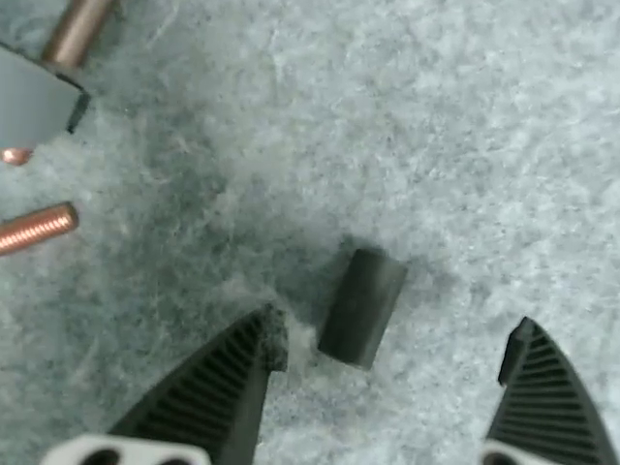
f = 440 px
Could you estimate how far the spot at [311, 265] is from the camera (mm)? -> About 147 mm
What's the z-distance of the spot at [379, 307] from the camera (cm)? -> About 13.3 cm
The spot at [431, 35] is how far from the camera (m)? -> About 0.162 m
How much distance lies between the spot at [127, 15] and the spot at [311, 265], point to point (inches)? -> About 4.5 in
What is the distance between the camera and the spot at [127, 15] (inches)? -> About 6.4 in
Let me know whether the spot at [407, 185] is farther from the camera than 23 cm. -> Nope
